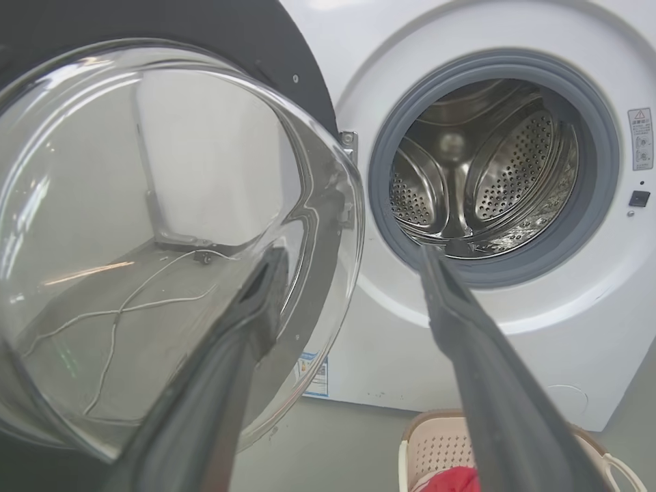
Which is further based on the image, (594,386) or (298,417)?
(298,417)

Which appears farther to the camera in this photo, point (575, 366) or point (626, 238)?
point (575, 366)

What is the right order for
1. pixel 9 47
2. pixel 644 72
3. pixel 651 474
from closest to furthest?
pixel 9 47 < pixel 644 72 < pixel 651 474

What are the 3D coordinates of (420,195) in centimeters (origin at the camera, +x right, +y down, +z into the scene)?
(23.7, -12.9, 85.0)

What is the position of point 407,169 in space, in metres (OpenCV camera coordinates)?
(0.198, -0.192, 0.827)

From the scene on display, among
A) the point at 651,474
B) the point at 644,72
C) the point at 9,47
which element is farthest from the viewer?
the point at 651,474

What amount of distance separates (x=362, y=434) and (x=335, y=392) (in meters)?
0.091

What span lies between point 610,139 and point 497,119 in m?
0.369

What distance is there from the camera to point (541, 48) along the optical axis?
0.367 meters

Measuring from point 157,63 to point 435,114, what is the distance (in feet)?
2.167

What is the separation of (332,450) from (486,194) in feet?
2.181

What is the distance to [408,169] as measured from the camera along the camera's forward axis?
827mm

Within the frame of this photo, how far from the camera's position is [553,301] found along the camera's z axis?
0.504 metres

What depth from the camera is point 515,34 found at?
0.366 metres

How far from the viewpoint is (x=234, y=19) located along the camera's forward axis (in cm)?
25.8

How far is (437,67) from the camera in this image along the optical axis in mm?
406

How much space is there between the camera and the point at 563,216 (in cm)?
47.7

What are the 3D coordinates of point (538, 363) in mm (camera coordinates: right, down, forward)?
(355, 199, 541)

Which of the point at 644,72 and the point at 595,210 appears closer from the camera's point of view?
the point at 644,72

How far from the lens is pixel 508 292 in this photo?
51.5 cm

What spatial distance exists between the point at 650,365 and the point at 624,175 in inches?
25.27

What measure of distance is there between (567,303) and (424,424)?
0.959 feet

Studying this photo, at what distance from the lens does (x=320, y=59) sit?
41.3 centimetres
